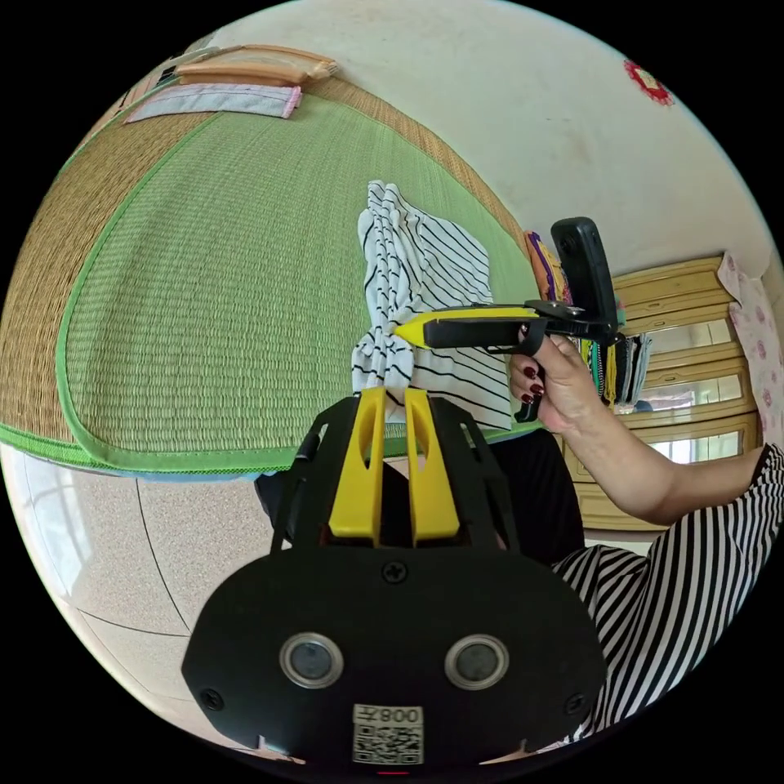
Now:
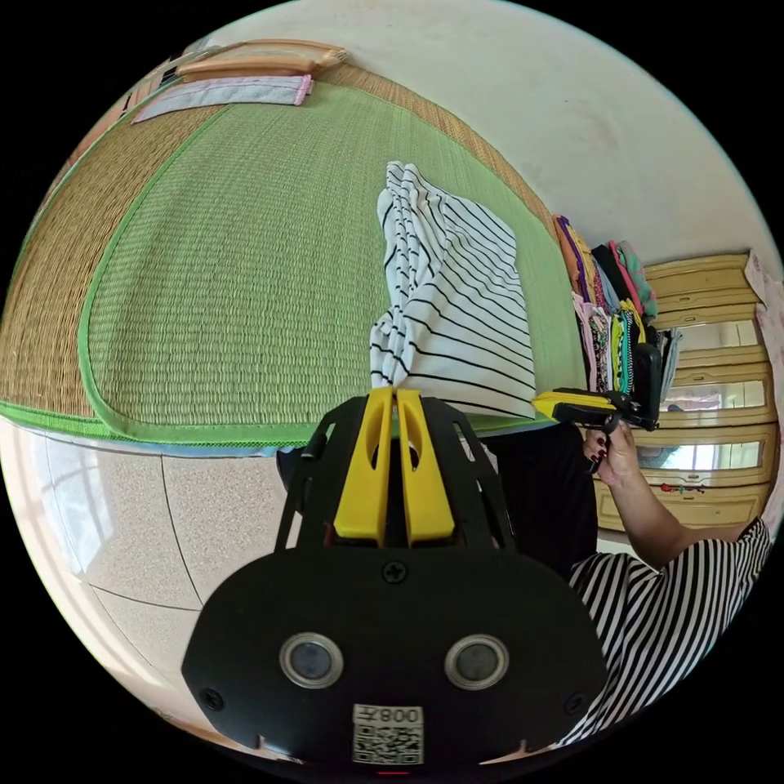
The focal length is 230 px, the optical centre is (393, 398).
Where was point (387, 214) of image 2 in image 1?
[368, 234]
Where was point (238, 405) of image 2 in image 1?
[220, 431]
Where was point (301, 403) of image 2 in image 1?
[285, 427]
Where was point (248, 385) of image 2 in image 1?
[230, 410]
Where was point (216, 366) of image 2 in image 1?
[197, 390]
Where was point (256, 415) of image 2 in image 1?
[240, 440]
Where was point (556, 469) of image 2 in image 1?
[533, 478]
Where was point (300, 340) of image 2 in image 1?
[283, 362]
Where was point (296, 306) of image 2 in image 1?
[277, 328]
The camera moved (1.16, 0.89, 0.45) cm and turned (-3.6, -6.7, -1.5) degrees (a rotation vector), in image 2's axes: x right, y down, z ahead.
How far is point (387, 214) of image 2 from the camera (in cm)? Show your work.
Match in image 1: (368, 234)
Lens distortion: too large to triangulate
Depth ~ 32.3 cm
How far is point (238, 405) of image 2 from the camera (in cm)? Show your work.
Match in image 1: (220, 431)
Lens distortion: too large to triangulate
Depth ~ 21.1 cm
